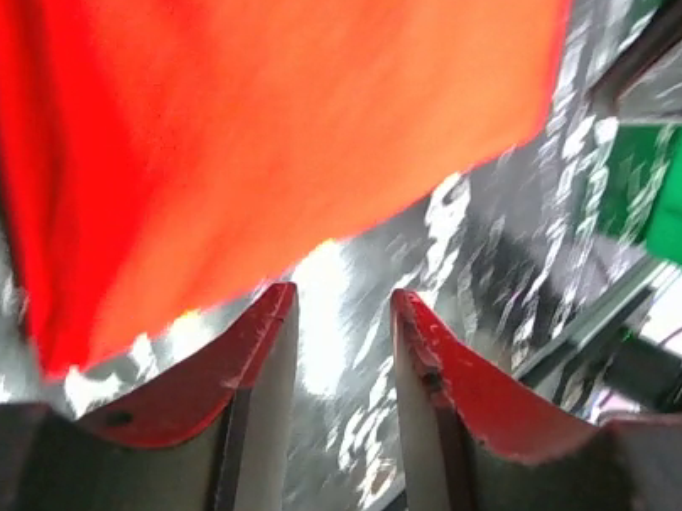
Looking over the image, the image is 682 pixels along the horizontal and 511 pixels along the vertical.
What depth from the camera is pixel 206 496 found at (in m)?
0.064

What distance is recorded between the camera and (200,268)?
0.181m

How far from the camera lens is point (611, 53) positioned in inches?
14.17

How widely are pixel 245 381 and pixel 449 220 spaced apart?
0.730 feet

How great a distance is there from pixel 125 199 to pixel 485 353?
0.300 metres

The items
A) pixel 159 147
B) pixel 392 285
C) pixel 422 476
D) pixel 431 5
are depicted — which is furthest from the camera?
pixel 392 285

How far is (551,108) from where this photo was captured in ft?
1.085

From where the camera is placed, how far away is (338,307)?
0.870 feet

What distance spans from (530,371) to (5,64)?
17.40 inches

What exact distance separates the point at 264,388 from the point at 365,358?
19.9cm

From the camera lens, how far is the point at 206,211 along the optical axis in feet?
0.569

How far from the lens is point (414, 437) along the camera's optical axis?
0.377ft

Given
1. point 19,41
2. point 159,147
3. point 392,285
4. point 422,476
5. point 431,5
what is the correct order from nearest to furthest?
point 422,476 < point 19,41 < point 159,147 < point 431,5 < point 392,285

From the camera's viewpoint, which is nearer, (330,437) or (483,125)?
(483,125)

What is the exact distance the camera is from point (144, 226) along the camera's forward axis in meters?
0.161

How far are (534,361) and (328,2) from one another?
15.16 inches

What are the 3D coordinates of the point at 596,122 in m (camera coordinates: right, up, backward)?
(0.154, 0.080, -0.387)

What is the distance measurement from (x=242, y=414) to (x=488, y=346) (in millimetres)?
343

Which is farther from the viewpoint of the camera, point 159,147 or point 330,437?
point 330,437

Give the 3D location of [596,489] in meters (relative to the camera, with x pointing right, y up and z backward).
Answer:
(0.016, -0.015, -0.042)

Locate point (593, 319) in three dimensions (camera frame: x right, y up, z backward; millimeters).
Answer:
(219, -55, -569)

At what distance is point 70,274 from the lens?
0.153 meters

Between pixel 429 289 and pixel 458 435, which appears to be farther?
pixel 429 289
